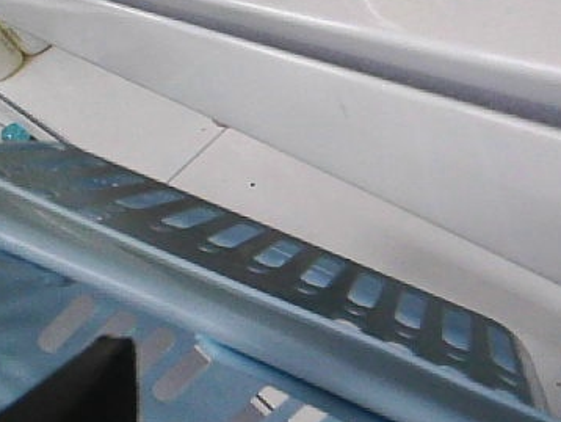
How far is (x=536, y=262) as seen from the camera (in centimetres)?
13.4

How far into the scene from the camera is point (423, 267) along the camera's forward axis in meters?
0.537

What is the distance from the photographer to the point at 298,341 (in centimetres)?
13.2

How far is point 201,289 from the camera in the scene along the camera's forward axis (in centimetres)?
14.2

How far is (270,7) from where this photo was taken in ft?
0.634

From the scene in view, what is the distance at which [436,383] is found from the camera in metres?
0.128

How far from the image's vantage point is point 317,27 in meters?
0.177

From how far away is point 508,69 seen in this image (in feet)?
0.423
